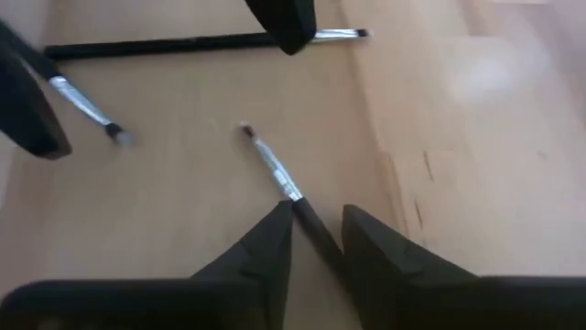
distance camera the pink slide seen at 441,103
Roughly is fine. pink slide not found
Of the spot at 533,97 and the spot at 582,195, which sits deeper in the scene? the spot at 533,97
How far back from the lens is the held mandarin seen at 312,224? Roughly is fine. not in this picture
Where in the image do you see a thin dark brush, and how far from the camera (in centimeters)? 278,172, 12 cm
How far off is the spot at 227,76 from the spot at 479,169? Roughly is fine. 11 cm
